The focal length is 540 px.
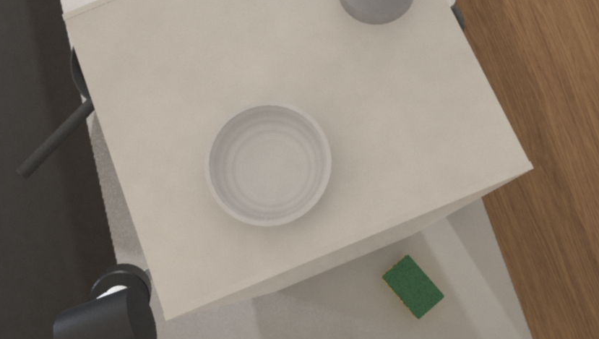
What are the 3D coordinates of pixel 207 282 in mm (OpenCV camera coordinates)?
(-61, 75, 362)

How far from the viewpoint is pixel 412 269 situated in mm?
930

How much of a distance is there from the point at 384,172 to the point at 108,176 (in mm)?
793

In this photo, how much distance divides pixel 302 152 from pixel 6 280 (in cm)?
106.2

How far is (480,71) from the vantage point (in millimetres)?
376

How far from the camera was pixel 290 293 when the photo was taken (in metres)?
0.971

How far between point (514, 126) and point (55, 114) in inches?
58.48

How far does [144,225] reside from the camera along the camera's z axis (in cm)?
37.2

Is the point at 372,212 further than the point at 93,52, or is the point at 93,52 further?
the point at 93,52

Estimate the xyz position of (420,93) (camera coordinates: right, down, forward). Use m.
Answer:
(0.084, -0.053, 0.376)

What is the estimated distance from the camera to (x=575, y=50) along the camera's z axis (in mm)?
1861

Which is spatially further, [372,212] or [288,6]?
[288,6]

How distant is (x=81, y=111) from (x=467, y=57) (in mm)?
749

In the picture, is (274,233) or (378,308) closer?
(274,233)

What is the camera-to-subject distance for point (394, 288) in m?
0.926

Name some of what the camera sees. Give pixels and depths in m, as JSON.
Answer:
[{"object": "sponge", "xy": [412, 286], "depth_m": 0.925}, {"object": "bowl", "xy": [267, 163], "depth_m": 0.370}]

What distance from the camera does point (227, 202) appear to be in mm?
351

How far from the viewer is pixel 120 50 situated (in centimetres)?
39.9
